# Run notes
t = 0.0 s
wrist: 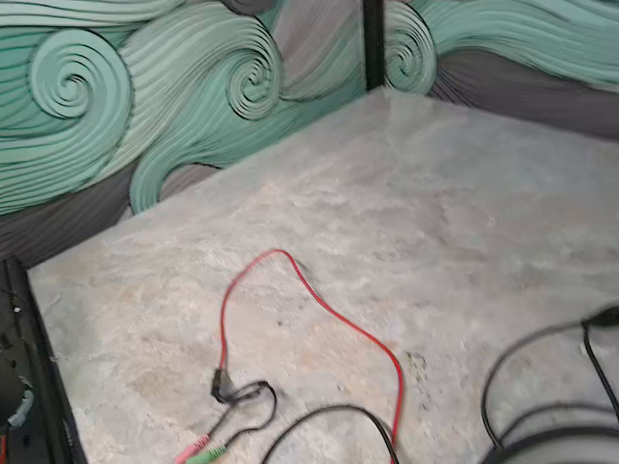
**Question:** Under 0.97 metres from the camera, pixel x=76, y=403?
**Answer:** yes

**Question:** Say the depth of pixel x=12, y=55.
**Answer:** 0.563 metres

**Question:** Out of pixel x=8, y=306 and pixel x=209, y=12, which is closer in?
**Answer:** pixel x=8, y=306

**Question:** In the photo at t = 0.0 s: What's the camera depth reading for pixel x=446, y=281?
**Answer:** 0.485 metres

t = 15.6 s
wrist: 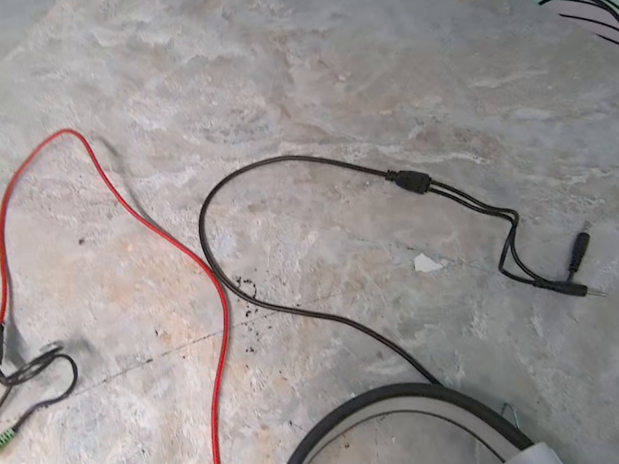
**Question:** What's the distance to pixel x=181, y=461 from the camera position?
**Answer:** 0.269 metres

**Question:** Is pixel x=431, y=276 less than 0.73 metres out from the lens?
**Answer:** yes

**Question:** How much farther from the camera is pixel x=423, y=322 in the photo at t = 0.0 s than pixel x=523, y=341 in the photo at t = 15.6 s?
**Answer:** 0.107 metres

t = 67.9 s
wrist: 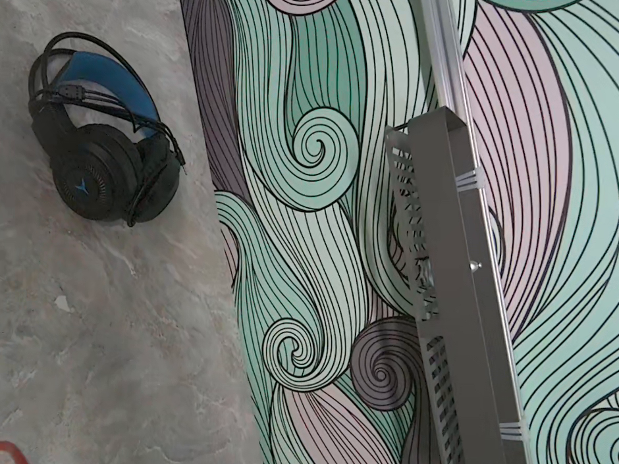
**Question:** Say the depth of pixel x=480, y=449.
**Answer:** 0.442 metres

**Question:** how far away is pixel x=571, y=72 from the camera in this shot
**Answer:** 0.558 metres

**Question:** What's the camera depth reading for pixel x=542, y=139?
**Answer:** 0.569 metres

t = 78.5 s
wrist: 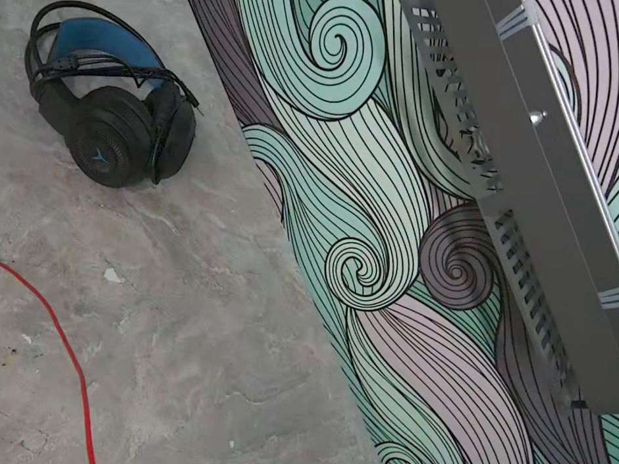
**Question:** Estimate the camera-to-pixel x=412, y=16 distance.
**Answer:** 0.435 metres

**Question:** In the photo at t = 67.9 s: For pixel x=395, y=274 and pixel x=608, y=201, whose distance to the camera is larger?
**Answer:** pixel x=395, y=274

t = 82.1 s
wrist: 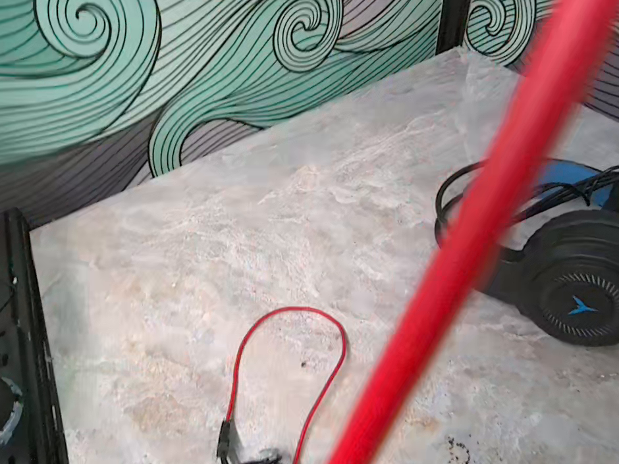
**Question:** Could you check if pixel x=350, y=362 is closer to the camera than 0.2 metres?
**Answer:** no

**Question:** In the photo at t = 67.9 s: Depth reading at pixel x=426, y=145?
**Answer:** 0.469 metres

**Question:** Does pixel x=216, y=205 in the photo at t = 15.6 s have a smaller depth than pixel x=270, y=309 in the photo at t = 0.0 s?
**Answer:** yes

